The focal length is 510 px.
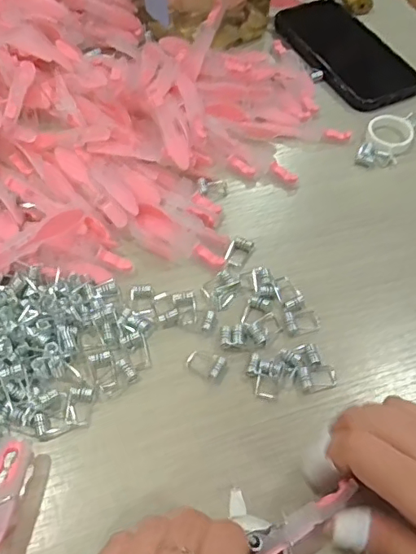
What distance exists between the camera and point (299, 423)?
0.29 m

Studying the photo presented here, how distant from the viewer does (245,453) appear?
0.27 meters

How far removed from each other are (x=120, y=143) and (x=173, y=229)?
0.277 feet

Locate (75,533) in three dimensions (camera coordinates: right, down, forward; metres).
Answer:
(-0.069, 0.133, 0.253)

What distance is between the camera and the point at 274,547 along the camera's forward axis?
0.23 meters

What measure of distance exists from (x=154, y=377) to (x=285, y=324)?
0.09 meters

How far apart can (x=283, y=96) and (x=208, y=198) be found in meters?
0.14

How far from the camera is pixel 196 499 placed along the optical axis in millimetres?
262

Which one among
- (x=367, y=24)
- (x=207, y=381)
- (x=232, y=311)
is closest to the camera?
(x=207, y=381)

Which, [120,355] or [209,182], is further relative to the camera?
[209,182]

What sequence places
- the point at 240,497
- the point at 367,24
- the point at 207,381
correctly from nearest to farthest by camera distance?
the point at 240,497, the point at 207,381, the point at 367,24

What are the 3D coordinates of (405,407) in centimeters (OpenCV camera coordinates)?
(10.0, 6.7, 25.5)

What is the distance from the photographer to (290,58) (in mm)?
492

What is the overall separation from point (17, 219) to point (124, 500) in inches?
7.83

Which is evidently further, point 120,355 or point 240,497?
point 120,355

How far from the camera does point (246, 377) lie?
301 millimetres

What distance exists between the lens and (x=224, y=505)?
0.848ft

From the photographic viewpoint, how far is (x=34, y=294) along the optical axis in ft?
1.04

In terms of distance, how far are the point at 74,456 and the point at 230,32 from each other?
415 mm

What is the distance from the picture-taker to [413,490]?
0.676 feet

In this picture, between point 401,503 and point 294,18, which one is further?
point 294,18

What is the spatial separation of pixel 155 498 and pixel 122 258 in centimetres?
15.7

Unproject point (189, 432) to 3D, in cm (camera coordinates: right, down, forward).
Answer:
(-1.1, 8.8, 28.3)
